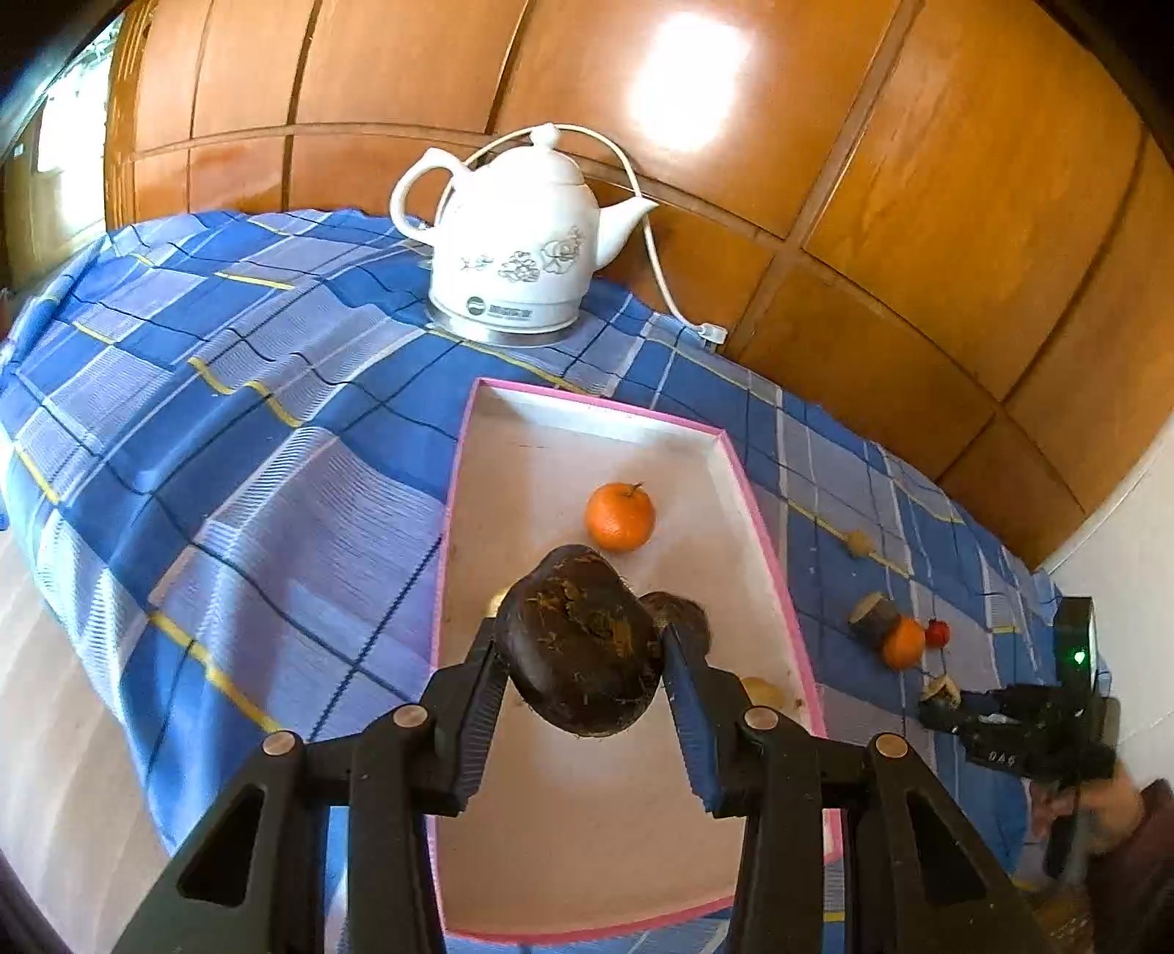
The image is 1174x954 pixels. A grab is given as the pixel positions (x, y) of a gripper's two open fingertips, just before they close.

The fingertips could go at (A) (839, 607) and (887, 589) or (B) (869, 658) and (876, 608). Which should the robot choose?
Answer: B

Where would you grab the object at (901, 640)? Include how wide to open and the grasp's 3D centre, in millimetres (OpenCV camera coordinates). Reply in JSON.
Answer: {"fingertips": [[846, 613], [913, 669]], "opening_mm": 87, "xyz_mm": [229, 100, 280]}

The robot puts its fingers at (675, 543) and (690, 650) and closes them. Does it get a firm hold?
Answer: No

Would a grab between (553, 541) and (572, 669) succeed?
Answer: No

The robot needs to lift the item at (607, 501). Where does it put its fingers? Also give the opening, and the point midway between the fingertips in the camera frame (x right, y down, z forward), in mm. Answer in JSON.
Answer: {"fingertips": [[568, 520], [655, 547]], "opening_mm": 53, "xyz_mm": [16, 13, 260]}

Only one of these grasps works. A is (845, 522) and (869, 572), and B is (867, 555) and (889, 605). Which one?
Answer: A

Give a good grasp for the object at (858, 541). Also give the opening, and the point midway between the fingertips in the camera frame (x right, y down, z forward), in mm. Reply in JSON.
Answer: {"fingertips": [[838, 528], [873, 565]], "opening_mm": 49, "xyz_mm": [244, 31, 350]}

